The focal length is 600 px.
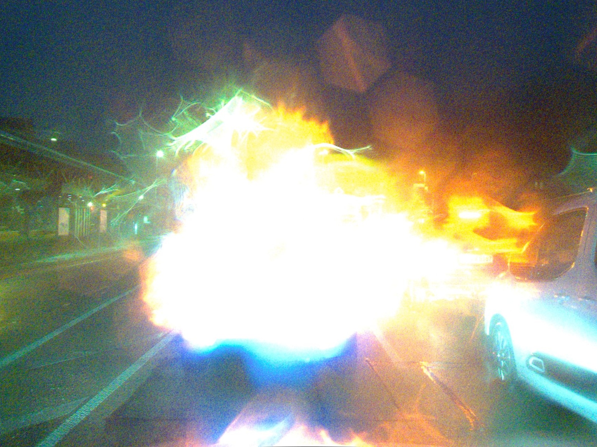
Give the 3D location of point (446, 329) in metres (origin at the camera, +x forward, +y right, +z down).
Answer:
(9.10, 2.24, 1.52)

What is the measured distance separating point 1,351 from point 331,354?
158 inches

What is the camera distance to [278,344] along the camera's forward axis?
18.1ft

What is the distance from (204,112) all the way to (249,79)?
1834 cm

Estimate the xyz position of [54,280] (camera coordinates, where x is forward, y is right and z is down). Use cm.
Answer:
(1560, -628, 140)

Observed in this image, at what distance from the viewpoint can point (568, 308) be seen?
436 centimetres

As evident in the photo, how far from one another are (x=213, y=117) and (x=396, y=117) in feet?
93.2

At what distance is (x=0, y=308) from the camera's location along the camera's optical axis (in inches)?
408

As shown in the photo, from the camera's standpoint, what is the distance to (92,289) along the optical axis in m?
13.8

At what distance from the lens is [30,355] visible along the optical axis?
276 inches

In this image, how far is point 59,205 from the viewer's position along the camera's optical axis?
31.0 m

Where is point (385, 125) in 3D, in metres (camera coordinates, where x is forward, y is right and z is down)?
(49.29, 7.12, -7.70)

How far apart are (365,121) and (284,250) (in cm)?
4484

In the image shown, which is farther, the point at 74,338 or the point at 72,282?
the point at 72,282

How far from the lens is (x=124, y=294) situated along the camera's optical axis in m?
12.5

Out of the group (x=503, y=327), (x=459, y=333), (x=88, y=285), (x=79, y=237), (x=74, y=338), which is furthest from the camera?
(x=79, y=237)

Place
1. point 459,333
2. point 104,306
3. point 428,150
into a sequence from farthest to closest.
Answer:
point 428,150
point 104,306
point 459,333

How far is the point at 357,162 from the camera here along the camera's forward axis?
164 ft

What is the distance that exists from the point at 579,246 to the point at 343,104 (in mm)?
46100

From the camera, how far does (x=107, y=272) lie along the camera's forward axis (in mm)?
17343

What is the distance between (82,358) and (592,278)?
5.29 m

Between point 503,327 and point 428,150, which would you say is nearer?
point 503,327

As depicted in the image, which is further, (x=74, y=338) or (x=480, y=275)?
(x=480, y=275)
